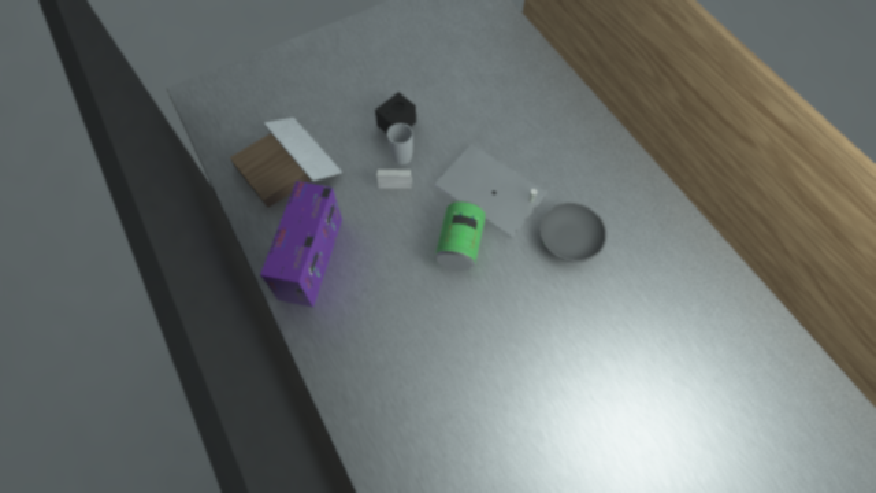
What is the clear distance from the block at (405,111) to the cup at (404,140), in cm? 2.1
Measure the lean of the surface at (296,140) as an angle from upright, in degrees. 63
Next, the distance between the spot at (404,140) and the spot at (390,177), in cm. 10.1
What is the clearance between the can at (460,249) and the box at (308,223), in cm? 19.4
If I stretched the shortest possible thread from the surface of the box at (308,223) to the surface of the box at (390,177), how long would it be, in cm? 9.8
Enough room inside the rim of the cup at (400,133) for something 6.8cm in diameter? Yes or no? No
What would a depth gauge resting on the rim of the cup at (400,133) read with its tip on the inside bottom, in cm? 7.1
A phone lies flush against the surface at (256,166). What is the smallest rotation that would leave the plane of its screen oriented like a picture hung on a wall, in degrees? 90
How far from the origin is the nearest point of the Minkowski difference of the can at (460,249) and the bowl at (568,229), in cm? 10.4
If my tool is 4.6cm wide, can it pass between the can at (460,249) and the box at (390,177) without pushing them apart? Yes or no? Yes
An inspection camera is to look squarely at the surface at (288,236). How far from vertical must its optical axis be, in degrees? 0
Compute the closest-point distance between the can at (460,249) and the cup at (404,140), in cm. 14.5
